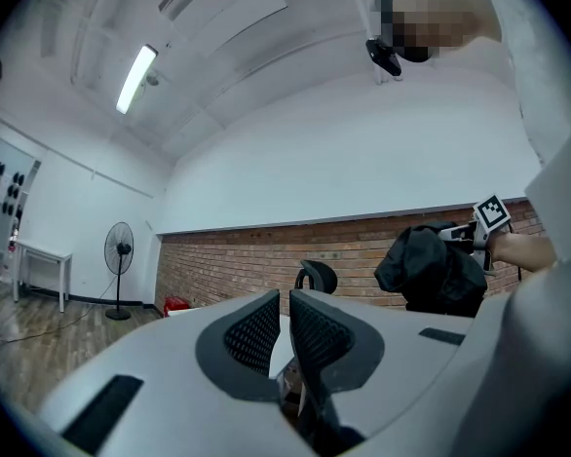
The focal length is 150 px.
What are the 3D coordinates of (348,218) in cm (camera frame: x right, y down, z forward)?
(40.3, -6.0, 90.1)

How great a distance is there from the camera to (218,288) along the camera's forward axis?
1.330m

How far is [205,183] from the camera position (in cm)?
170.6

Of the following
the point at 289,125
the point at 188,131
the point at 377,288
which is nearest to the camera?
the point at 377,288

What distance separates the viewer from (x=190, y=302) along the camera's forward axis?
4.842 feet

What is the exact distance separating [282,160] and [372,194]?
79.3 centimetres

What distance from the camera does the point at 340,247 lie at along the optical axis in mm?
955

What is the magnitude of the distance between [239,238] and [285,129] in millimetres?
1191

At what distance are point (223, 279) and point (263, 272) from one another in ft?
1.553

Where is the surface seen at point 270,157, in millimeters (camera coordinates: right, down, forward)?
(-140, -669, 1284)

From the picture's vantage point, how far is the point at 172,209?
2.014 metres

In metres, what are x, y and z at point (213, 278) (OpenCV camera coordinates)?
(-0.735, 0.522, 1.397)

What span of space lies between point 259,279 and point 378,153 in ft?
4.274

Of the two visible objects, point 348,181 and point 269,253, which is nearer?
point 348,181

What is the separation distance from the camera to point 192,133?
1.963 m

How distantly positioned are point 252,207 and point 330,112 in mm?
1145

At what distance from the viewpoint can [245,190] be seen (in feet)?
4.326

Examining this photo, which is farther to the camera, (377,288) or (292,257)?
(292,257)

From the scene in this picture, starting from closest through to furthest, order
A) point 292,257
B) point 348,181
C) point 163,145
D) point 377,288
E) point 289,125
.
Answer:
1. point 377,288
2. point 348,181
3. point 292,257
4. point 289,125
5. point 163,145

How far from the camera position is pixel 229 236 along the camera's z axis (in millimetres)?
1441

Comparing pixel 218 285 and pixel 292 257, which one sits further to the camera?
pixel 218 285

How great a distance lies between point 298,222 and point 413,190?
0.775m

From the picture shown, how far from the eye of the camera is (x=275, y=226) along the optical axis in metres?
1.225
